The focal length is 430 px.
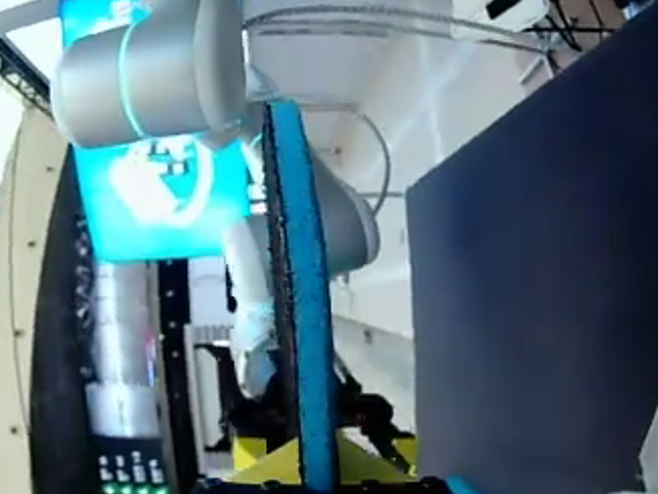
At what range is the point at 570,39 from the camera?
1265 millimetres

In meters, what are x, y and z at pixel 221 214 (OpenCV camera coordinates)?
(-0.400, -0.122, 1.549)

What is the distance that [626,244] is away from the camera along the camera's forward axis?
14.05 inches

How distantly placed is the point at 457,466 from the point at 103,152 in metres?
1.470

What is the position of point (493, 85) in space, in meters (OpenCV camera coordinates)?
(0.834, -0.833, 1.959)

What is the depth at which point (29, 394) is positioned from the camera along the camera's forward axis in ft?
14.205

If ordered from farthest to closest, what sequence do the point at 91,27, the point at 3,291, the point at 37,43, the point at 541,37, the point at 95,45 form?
the point at 3,291
the point at 37,43
the point at 541,37
the point at 91,27
the point at 95,45

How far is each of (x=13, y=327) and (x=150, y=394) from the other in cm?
238.7

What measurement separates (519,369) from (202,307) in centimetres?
592.7

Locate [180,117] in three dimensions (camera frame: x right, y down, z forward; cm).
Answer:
(-12.9, -11.4, 34.7)

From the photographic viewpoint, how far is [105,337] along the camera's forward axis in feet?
18.641

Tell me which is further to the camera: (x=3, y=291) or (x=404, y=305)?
(x=3, y=291)

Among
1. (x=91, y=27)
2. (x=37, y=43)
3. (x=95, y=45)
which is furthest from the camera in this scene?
(x=37, y=43)

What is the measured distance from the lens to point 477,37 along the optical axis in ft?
4.210

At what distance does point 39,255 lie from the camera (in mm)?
4787

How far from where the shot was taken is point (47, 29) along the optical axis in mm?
2454

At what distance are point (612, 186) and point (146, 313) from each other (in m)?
6.327

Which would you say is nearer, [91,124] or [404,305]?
[91,124]

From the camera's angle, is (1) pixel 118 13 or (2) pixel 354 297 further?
(2) pixel 354 297

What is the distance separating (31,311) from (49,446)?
1.956 meters

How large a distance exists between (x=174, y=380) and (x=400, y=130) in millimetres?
4909

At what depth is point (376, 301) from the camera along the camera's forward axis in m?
4.610

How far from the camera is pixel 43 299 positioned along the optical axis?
16.457 feet
